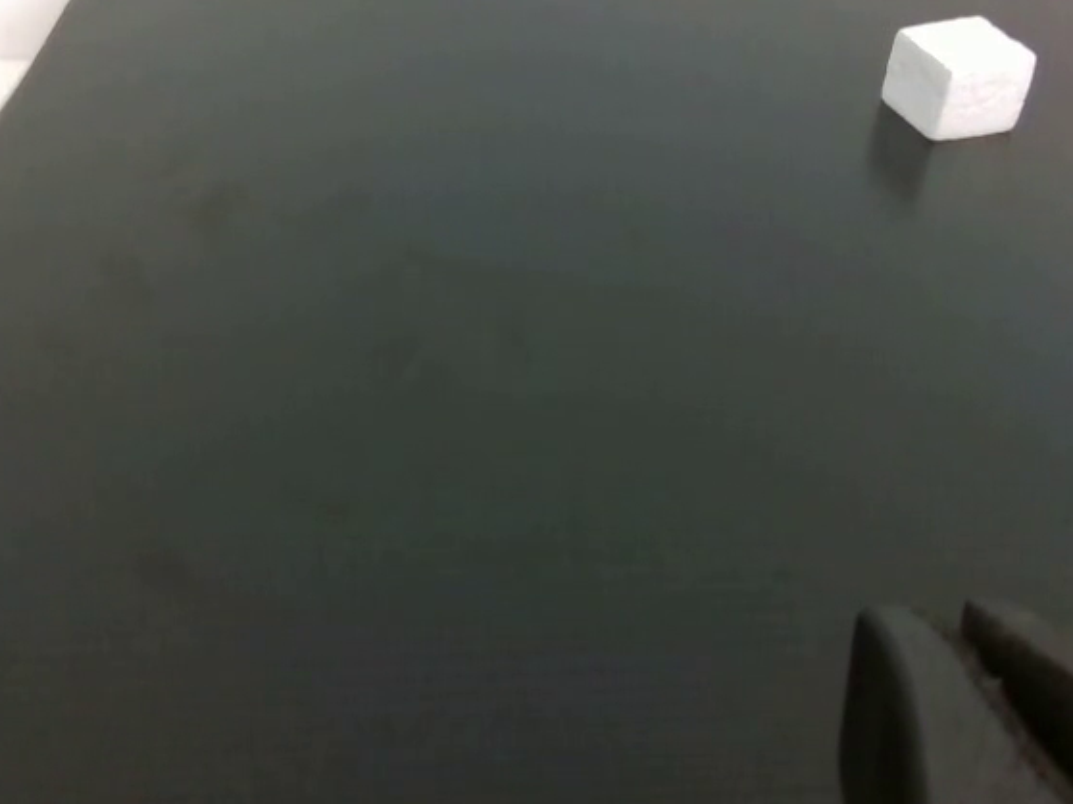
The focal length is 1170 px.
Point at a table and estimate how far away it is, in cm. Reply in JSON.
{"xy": [360, 399], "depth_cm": 29.4}
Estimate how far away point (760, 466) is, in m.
0.28
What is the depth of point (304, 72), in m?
0.44
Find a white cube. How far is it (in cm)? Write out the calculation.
Pixel: (962, 75)
Edges: (951, 20), (966, 137)
Span in the image = √((966 − 951)² + (137 − 20)²) = 118 px
Actual span ≈ 4.3 cm
Distance from the camera = focal length × actual span / span in the image = 1170 × 4.3 / 118 = 42.6 cm
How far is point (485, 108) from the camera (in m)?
0.42
